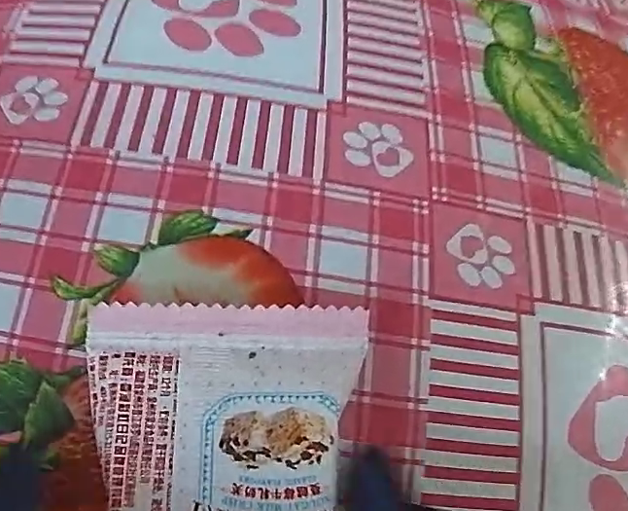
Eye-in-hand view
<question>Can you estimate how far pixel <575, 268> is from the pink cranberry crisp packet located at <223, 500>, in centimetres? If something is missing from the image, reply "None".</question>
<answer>11.5 cm</answer>
